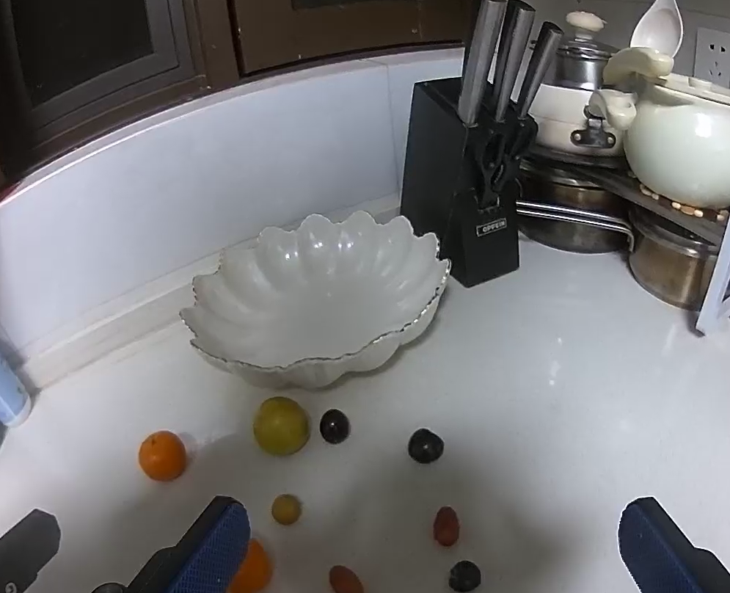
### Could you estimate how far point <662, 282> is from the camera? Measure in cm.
about 44.7 cm

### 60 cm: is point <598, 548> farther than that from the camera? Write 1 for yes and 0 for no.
0

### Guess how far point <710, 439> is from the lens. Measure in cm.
about 29.5 cm

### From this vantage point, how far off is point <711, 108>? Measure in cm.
about 30.6 cm

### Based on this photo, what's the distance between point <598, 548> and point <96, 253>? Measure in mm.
about 606 mm

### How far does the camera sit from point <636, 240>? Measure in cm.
about 47.7 cm

